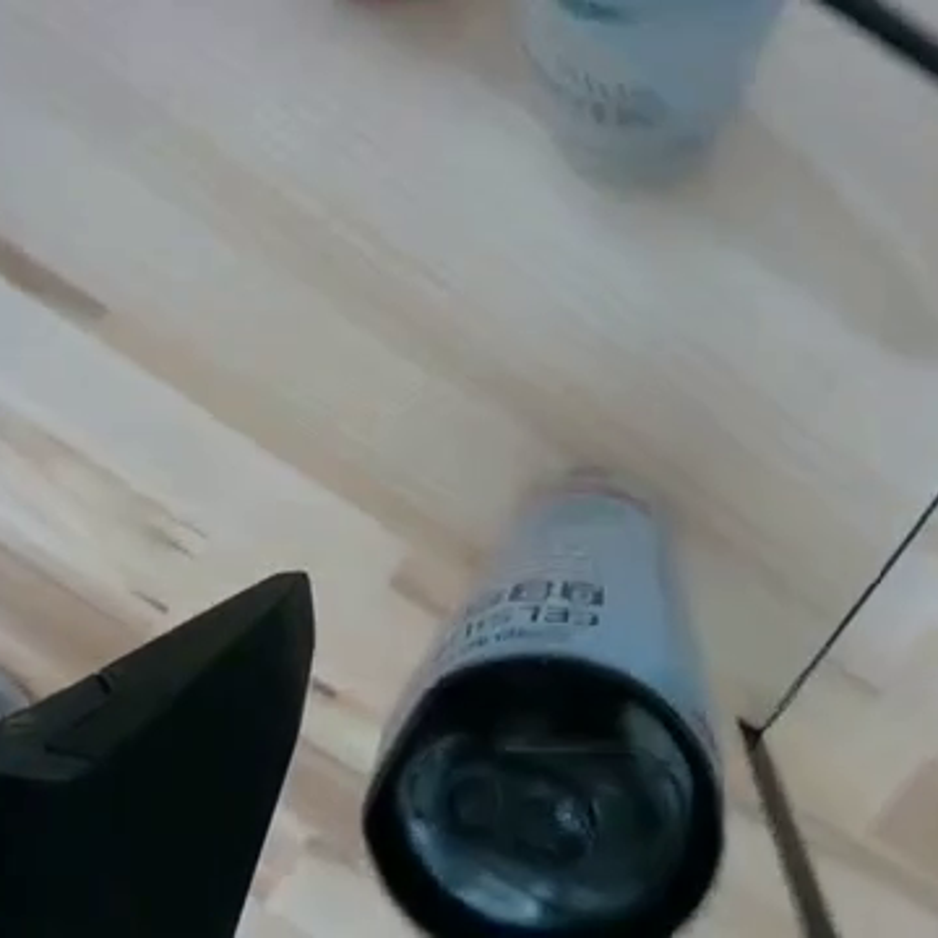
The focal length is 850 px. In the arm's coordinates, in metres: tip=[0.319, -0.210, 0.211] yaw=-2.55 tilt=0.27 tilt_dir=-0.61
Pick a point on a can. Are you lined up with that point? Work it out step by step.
Can: pixel (545, 756)
Going straight down, the gripper lands at: (645, 478)
Error right in the image ≈ -0.014 m
Error up in the image ≈ -0.024 m
Image right, in the arm's axes = (cos(yaw), sin(yaw)) = (cos(-2.55), sin(-2.55)) = (-0.830, -0.558)
Image up, in the arm's axes = (-sin(yaw), cos(yaw)) = (0.558, -0.830)
Move = error right * image right + error up * image up = -0.014 * (-0.830, -0.558) + (-0.024) * (0.558, -0.830) = (-0.002, 0.028) m
Goal = tip + move = (0.319, -0.210) + (-0.002, 0.028) = (0.317, -0.182) m
Length of the move = sqrt((-0.002)^2 + 0.028^2) = 0.028 m
Lined up (within 0.02 m)? 0.028 >= 0.02, so no
